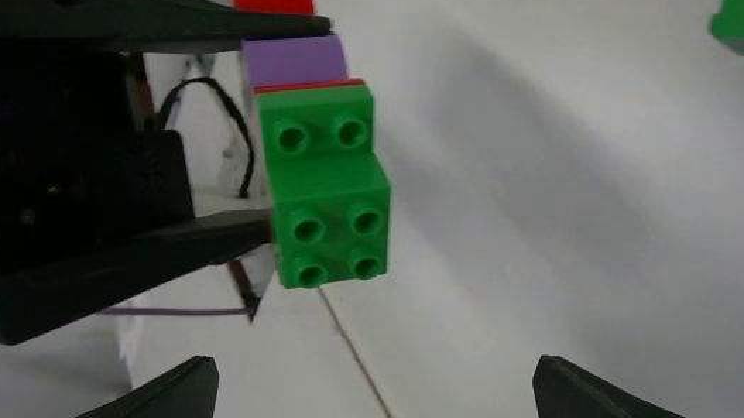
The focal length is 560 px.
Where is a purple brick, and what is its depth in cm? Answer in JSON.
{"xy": [307, 58], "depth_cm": 17.6}
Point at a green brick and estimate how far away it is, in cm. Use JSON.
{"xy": [328, 184], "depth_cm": 14.8}
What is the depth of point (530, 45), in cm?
34.3
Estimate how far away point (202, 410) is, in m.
0.138
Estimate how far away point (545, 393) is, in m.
0.143
